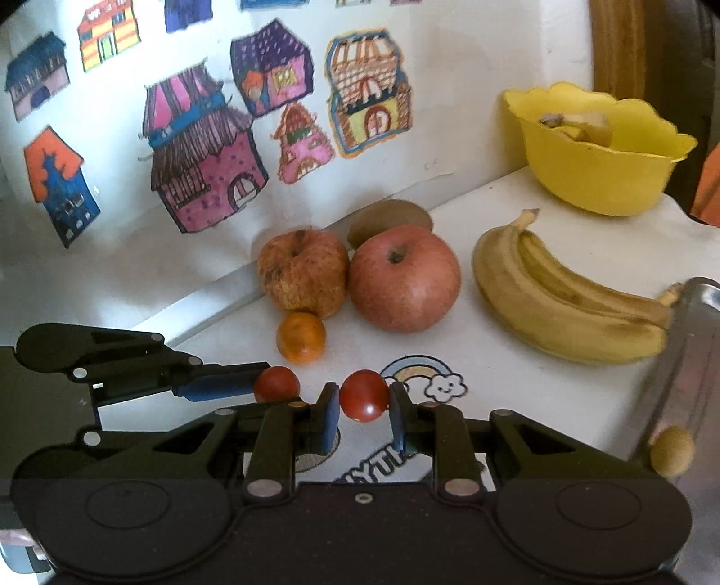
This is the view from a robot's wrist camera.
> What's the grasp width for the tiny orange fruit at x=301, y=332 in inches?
1.3 inches wide.
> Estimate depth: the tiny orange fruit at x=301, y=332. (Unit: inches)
I'd say 8.1 inches.
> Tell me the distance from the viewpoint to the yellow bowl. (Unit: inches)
8.6 inches.
